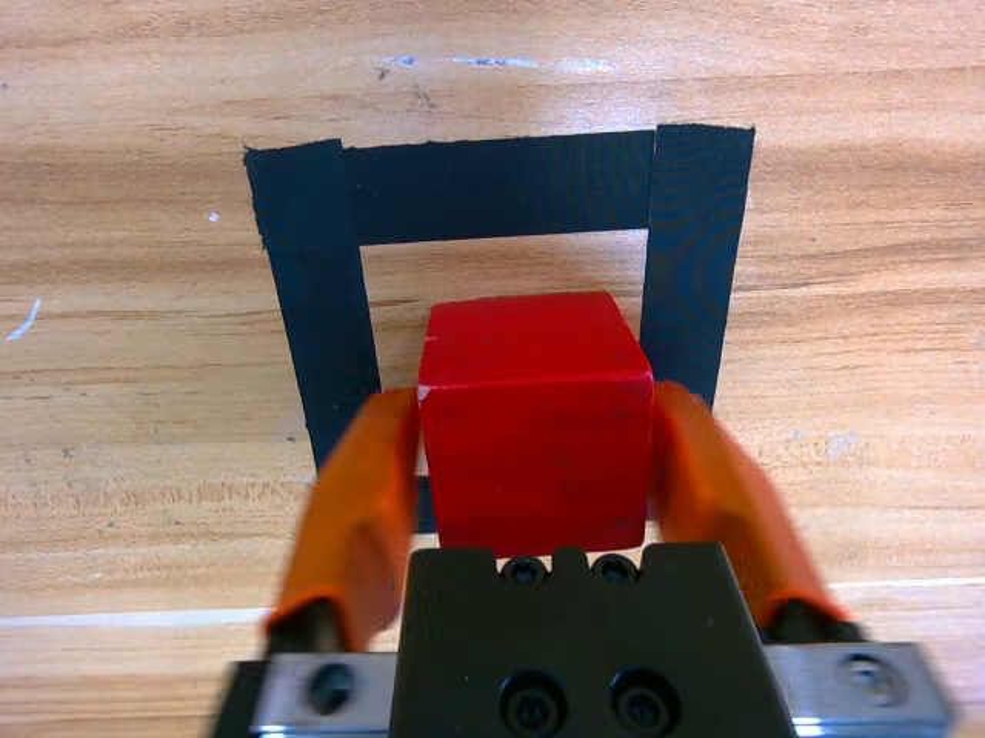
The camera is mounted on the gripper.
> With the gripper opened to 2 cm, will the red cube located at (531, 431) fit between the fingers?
No.
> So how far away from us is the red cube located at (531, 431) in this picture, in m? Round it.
The camera is 0.11 m from the red cube located at (531, 431).
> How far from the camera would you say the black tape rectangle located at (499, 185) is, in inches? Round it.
I'd say 5 in.
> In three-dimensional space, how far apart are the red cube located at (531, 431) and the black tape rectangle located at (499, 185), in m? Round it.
My estimate is 0.05 m.
